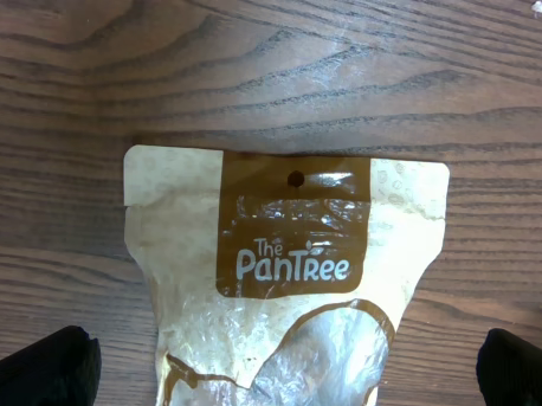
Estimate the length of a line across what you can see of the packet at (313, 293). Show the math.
True size ≈ 13.5 cm
Endpoints: (149, 285), (410, 298)
Size in the image = √((410 − 149)² + (298 − 285)²) = 261 px
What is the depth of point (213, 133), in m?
0.181
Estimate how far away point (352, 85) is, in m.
0.181
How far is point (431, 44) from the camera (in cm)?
17.8
